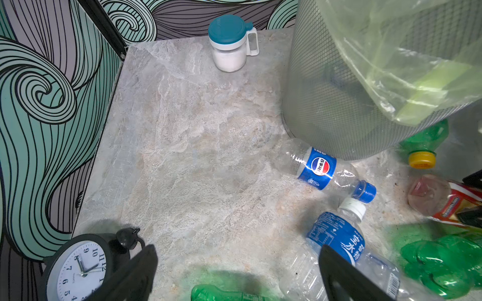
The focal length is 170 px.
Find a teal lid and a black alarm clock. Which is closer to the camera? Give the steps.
Teal lid: pixel (228, 28), depth ≈ 36.5 cm
Black alarm clock: pixel (91, 256), depth ≈ 25.8 cm
Depths: 25.8 < 36.5
Closer to the camera: black alarm clock
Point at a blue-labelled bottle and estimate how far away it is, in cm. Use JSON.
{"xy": [327, 172], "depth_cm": 26.1}
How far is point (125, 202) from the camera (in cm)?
32.0
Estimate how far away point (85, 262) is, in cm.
25.8
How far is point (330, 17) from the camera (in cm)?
13.1
